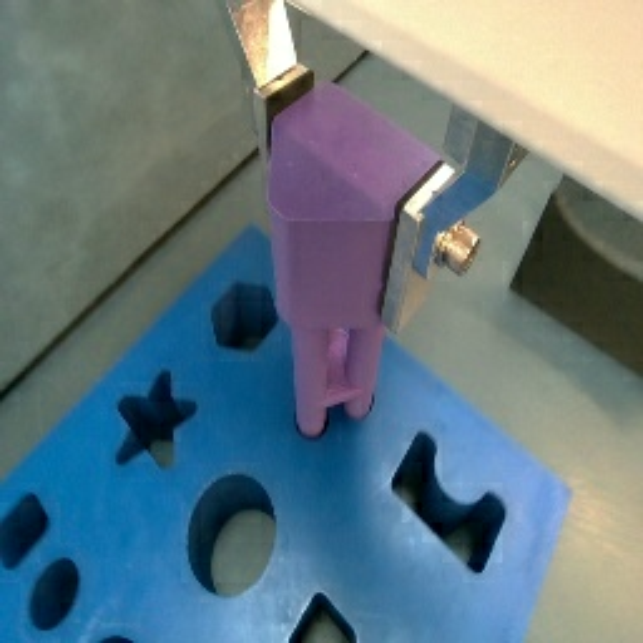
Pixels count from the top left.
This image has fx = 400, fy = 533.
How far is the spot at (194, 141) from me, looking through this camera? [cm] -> 35.9
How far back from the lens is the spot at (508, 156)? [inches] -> 3.4
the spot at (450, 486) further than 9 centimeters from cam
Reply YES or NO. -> YES
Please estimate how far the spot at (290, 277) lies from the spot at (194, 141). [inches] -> 10.8
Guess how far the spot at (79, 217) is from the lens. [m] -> 0.303
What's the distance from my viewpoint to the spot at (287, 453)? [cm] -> 20.6
